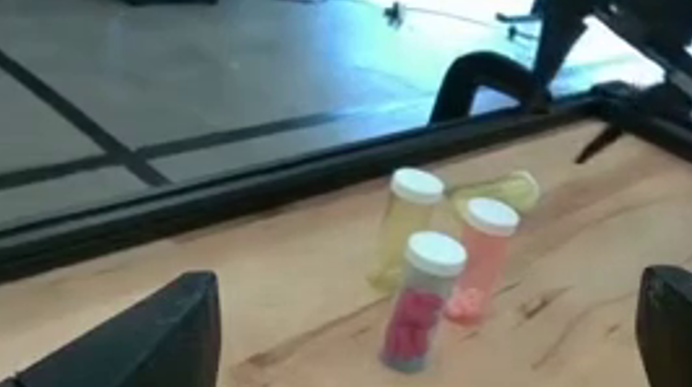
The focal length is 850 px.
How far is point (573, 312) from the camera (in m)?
0.466
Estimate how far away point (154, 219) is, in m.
0.437
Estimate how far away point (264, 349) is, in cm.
37.4
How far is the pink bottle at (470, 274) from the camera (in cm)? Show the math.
Real size ≈ 6.6 cm
Endpoints: (455, 320), (495, 202)
Size in the image = sqrt((495 - 455)^2 + (320 - 202)^2) = 125 px
Distance = focal length * real size / size in the image = 850 * 6.6 / 125 = 44.9 cm
